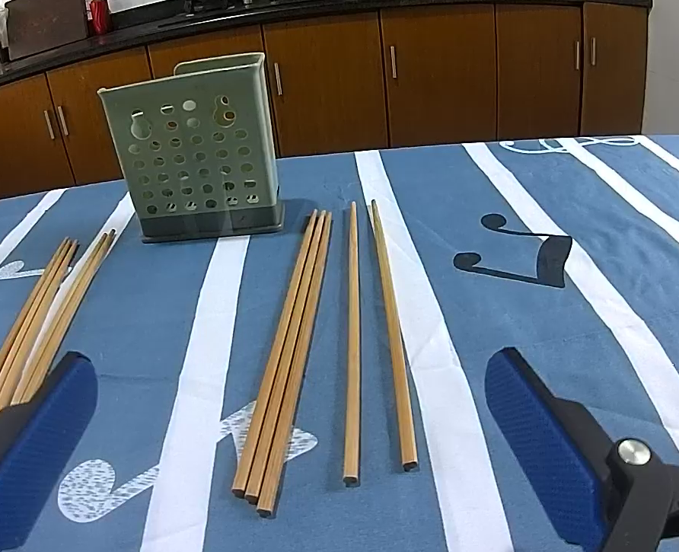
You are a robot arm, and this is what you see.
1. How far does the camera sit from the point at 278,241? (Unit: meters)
0.380
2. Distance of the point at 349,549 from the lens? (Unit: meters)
0.173
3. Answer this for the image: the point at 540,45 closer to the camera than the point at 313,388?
No.
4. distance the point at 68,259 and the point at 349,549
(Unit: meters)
0.346
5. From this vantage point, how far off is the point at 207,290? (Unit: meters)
0.327
